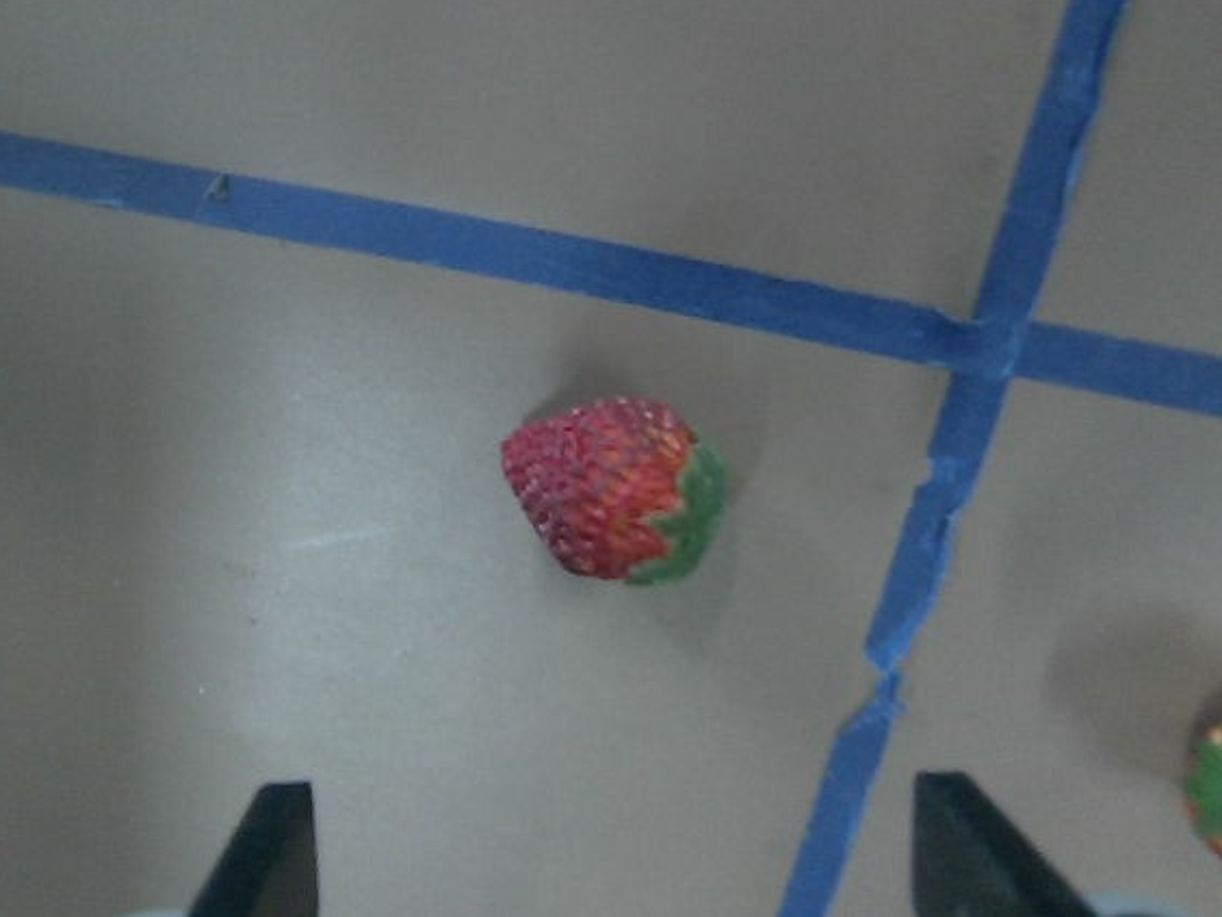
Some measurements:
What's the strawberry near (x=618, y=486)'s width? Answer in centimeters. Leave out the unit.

3.2

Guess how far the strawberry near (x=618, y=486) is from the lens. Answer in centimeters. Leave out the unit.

15.8

